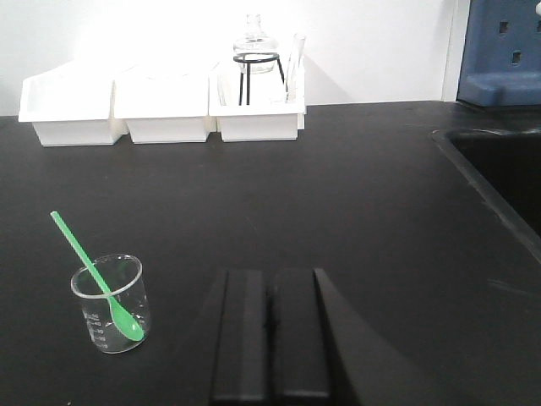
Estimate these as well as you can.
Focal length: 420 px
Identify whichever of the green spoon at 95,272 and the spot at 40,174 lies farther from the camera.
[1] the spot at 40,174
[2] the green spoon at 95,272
1

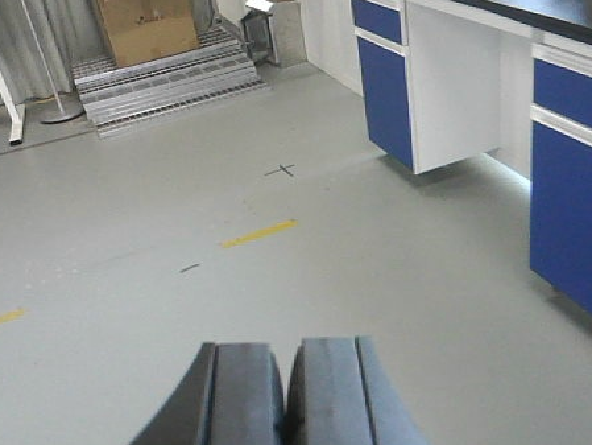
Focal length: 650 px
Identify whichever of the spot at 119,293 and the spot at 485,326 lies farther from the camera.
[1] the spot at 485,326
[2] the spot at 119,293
2

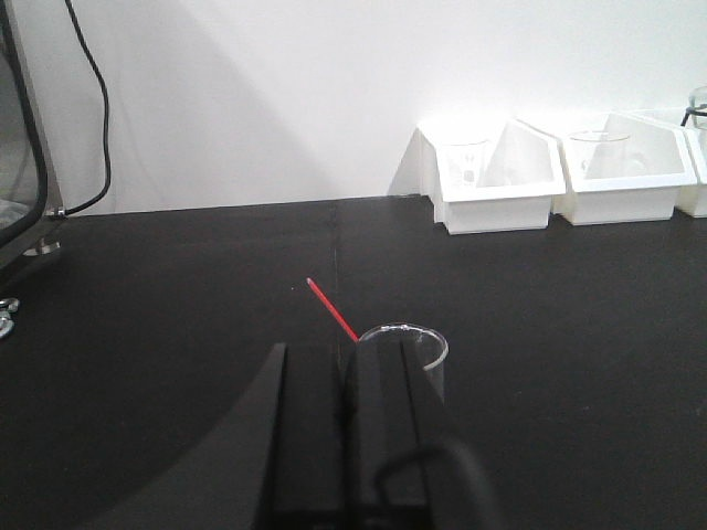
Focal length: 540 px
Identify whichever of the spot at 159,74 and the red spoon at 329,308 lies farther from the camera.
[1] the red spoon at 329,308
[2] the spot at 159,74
2

